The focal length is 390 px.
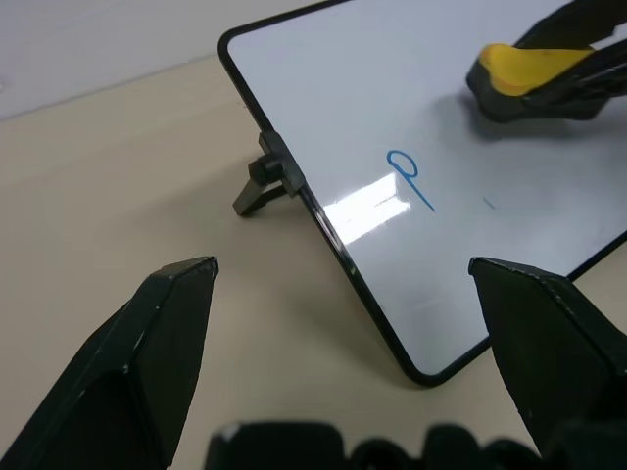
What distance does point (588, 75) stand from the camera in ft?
0.53

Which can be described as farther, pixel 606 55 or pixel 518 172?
pixel 518 172

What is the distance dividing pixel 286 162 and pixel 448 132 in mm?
93

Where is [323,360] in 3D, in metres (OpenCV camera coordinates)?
(0.005, 0.061, 0.191)

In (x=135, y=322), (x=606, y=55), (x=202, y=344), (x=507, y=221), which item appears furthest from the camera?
(x=507, y=221)

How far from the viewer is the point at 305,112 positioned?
0.19 m

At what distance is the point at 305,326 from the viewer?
8.15 inches

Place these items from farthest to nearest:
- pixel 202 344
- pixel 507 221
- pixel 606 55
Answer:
pixel 507 221 > pixel 606 55 > pixel 202 344

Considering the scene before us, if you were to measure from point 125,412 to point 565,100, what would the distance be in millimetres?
204

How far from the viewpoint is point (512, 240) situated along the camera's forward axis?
0.648 ft

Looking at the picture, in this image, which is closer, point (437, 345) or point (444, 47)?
point (437, 345)

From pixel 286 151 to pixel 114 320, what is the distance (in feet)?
0.42

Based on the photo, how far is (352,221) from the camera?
0.596 feet

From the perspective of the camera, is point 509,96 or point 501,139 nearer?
point 509,96

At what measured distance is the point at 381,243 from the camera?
0.18m

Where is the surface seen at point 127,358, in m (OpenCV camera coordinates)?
(-0.029, 0.019, 0.059)

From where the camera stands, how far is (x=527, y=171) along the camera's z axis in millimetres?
213

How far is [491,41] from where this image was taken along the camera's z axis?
0.23 meters

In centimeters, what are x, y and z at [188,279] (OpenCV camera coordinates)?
(-2.7, 0.9, 8.3)

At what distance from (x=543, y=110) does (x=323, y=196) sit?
111mm

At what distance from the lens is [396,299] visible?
0.18m

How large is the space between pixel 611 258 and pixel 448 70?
14.5 cm

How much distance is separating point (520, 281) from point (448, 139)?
14.3 centimetres
